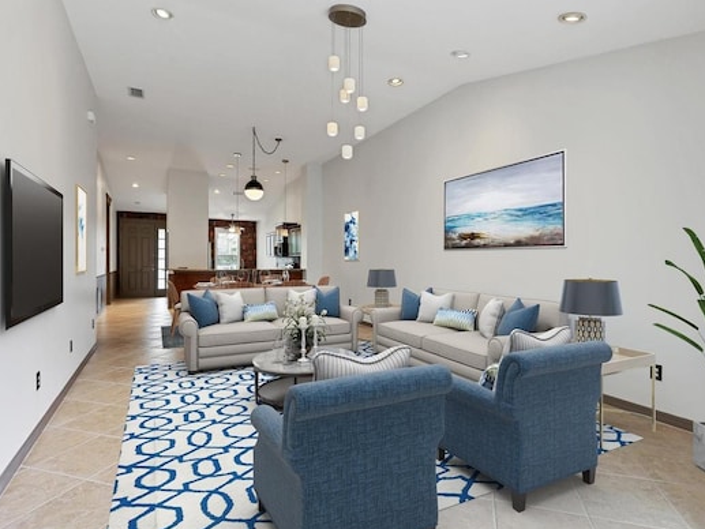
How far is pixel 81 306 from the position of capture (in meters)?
5.13

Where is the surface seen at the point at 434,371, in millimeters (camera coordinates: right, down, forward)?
(334, 435, 1812)

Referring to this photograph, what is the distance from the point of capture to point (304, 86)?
5.42 m

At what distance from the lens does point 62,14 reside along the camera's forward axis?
3.84 meters

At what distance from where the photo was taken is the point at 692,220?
10.9 feet

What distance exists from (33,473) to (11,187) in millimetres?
1697

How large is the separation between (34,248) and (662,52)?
15.9ft

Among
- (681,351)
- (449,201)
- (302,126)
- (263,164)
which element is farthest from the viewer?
(263,164)

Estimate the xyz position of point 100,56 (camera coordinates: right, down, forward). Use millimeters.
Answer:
(-2586, -2138, 4755)

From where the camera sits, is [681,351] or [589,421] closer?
[589,421]

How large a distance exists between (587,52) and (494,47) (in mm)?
823

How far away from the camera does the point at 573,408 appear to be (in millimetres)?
2333

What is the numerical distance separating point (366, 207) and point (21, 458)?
231 inches

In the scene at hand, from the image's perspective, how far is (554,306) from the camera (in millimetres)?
4041

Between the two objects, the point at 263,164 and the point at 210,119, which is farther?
the point at 263,164

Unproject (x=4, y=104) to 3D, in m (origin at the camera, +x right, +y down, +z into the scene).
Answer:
(-1.94, -0.90, 2.61)

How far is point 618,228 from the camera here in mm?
3818

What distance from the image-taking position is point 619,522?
217cm

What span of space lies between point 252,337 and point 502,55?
3.97 meters

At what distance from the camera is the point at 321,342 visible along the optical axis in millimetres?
5045

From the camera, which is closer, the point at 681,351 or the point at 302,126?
the point at 681,351

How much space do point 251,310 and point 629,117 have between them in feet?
14.6

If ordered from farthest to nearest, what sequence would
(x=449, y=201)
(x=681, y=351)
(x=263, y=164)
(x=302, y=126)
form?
(x=263, y=164) → (x=302, y=126) → (x=449, y=201) → (x=681, y=351)
